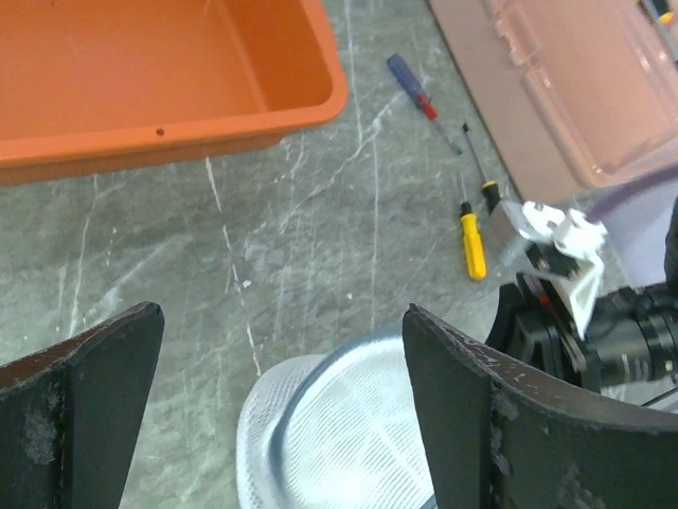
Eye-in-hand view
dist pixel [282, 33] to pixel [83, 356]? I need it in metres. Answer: approx. 0.456 m
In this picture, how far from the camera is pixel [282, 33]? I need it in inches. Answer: approx. 18.6 in
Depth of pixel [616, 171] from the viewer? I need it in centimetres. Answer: approx. 56.5 cm
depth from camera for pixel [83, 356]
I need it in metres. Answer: approx. 0.091 m
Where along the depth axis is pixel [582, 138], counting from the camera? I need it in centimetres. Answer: approx. 57.3 cm
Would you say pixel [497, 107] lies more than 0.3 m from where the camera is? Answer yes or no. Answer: yes
